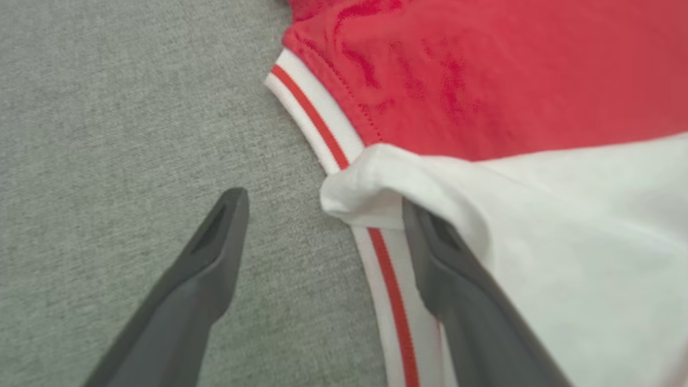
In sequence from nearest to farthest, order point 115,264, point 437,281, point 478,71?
point 437,281 → point 115,264 → point 478,71

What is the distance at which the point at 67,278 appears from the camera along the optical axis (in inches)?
4.08

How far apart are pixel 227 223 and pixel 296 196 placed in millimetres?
30

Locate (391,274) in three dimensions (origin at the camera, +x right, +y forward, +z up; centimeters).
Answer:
(1.3, 11.0, -2.2)

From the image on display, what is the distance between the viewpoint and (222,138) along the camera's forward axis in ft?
0.396

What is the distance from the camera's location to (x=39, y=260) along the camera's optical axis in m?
0.105

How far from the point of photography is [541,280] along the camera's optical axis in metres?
0.110

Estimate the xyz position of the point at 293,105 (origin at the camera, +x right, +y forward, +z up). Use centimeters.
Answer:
(-1.6, 12.3, 2.8)

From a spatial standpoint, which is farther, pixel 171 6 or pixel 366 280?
pixel 171 6

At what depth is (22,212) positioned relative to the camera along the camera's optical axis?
0.109 metres

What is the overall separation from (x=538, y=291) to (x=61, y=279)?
130 millimetres

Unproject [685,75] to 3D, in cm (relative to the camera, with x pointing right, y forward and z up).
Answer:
(11.4, 13.5, 4.0)

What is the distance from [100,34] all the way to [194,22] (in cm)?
3.6

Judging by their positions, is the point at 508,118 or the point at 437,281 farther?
the point at 508,118

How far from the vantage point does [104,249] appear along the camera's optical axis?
107 mm

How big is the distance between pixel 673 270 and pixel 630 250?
12 millimetres

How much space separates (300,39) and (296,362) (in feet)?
0.326

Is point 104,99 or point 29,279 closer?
point 29,279

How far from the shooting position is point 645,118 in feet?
0.421

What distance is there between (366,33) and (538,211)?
0.076 m

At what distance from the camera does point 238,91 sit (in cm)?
12.7

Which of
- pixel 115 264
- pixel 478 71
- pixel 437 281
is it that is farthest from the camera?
pixel 478 71

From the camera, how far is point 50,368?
0.315 feet
